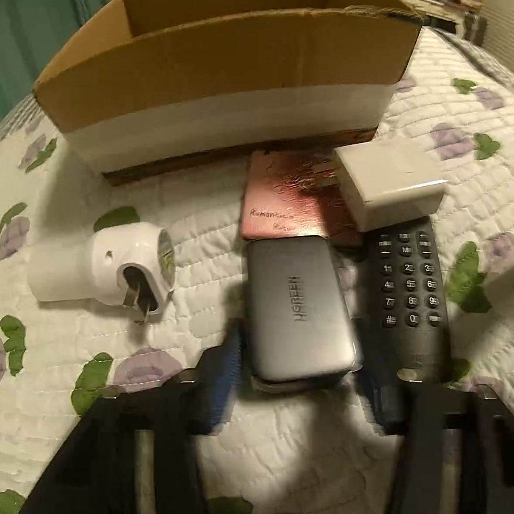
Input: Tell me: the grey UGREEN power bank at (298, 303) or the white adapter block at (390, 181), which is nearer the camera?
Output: The grey UGREEN power bank.
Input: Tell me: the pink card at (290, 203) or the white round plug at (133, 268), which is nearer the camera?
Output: The white round plug.
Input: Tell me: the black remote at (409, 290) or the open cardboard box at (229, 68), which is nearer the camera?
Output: The open cardboard box.
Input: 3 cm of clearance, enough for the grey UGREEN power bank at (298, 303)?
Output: No.
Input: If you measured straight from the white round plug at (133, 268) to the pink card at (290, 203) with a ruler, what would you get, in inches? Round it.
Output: 4 in.
